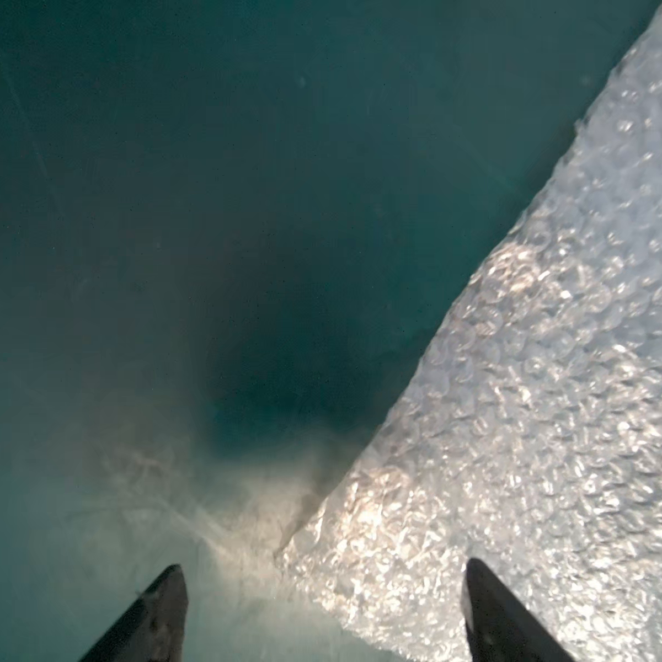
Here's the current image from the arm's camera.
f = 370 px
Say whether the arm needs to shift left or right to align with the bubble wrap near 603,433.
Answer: Right.
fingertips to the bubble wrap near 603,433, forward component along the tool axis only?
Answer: 3.8 centimeters.
